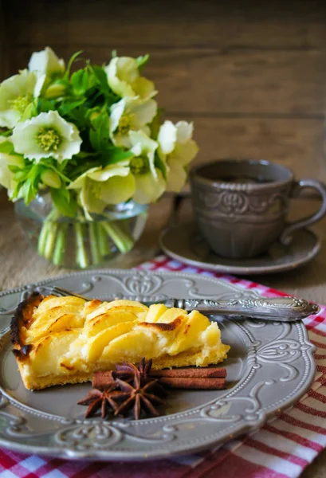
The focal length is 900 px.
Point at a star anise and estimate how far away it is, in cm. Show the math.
Location: (139, 397)
Endpoints: (125, 397), (163, 401)
Span in the image = √((163 - 125)² + (401 - 397)²) = 38 px
Physical span ≈ 2.2 cm
Depth = focal length · physical span / span in the image = 900 · 2.2 / 38 = 52.1 cm
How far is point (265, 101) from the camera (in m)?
0.995
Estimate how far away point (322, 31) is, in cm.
95.4
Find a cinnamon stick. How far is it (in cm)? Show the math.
Location: (174, 378)
Endpoints: (92, 378), (225, 378)
Span in the image = 225 - 92 = 133 px
Physical span ≈ 8.0 cm
Depth = focal length · physical span / span in the image = 900 · 8.0 / 133 = 54.1 cm
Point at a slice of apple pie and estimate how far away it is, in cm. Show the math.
Location: (105, 338)
Endpoints: (13, 339), (220, 336)
Span in the image = √((220 - 13)² + (339 - 336)²) = 207 px
Physical span ≈ 13.0 cm
Depth = focal length · physical span / span in the image = 900 · 13.0 / 207 = 56.5 cm
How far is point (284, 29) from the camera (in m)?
0.954
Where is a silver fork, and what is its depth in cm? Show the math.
Location: (237, 307)
Endpoints: (53, 292), (318, 311)
Span in the image = √((318 - 53)² + (311 - 292)²) = 266 px
Physical span ≈ 17.9 cm
Depth = focal length · physical span / span in the image = 900 · 17.9 / 266 = 60.6 cm
